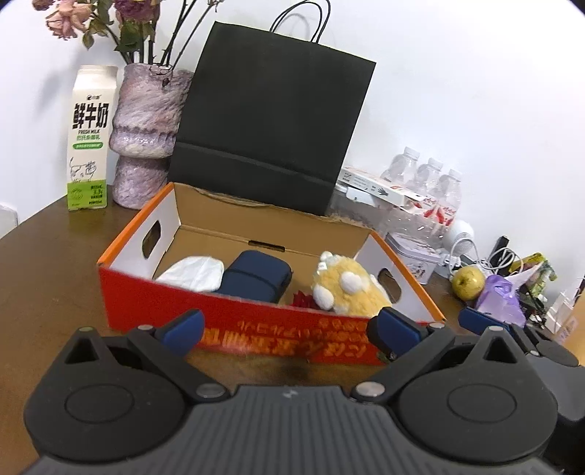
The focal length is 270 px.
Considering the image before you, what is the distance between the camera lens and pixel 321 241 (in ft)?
1.458

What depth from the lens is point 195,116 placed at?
1.175 ft

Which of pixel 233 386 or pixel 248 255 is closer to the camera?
pixel 233 386

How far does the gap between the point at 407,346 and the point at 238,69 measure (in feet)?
1.303

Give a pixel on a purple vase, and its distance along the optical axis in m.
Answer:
[146,135], 0.351 m

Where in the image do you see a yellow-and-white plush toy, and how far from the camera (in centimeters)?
(347, 289), 24.6 centimeters

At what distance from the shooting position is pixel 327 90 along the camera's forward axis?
34.9 centimetres

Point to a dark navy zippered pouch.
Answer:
[256,280]

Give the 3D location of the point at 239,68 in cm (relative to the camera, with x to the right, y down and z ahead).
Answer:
(-7.5, -25.5, 33.3)

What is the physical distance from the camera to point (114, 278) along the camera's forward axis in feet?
0.571

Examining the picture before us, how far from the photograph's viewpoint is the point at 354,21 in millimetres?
383

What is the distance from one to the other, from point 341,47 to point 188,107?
305mm

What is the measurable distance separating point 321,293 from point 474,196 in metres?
0.550

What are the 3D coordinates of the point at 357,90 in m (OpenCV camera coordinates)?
(0.096, -0.223, 0.345)

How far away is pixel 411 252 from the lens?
1.483 feet

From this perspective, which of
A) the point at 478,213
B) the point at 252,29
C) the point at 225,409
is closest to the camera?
the point at 225,409

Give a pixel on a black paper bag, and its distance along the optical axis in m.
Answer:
(270, 132), 0.377 m

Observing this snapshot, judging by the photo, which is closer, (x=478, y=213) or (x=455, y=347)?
(x=455, y=347)

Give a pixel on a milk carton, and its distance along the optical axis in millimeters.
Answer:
(89,139), 312 millimeters

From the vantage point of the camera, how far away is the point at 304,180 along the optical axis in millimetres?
408

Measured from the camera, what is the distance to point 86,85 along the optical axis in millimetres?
267

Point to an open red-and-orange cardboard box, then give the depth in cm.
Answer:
[256,325], 21.0 cm

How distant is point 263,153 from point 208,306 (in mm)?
268
